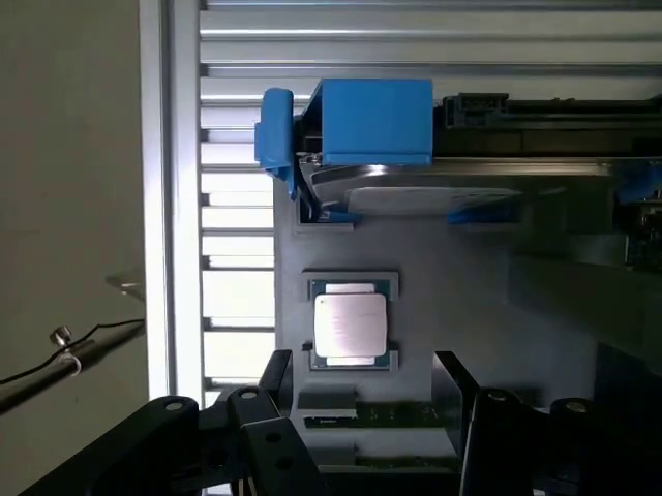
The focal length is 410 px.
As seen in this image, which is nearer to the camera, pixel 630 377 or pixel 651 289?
pixel 651 289

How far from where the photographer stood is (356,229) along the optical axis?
0.248 meters

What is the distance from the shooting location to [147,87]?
0.250m

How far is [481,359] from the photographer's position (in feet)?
0.829

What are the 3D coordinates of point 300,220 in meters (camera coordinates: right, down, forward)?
(-0.016, -0.017, 0.213)

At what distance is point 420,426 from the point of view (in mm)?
233

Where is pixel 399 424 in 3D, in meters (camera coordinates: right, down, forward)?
(0.040, 0.099, 0.233)

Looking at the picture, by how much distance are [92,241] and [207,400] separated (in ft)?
3.534

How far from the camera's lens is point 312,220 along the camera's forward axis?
228 millimetres

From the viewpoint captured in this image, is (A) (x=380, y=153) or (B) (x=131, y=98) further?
(B) (x=131, y=98)

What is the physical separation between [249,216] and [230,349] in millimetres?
87

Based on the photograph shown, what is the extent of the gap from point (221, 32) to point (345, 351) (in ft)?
0.687

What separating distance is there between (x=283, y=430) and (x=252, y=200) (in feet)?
0.624

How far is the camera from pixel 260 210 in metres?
0.256

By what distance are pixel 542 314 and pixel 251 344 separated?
171mm

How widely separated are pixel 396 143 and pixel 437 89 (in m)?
0.183

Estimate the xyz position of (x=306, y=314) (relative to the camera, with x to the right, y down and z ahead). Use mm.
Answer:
(-15, 38, 251)

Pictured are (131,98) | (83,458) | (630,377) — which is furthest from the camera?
(131,98)

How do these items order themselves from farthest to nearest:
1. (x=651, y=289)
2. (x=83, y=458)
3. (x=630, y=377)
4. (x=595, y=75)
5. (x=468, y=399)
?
(x=595, y=75) → (x=630, y=377) → (x=651, y=289) → (x=468, y=399) → (x=83, y=458)

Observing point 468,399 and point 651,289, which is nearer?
point 468,399

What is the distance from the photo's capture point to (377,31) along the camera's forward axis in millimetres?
249

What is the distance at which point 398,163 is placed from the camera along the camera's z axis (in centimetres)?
9.4

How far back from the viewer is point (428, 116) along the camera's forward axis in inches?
3.66
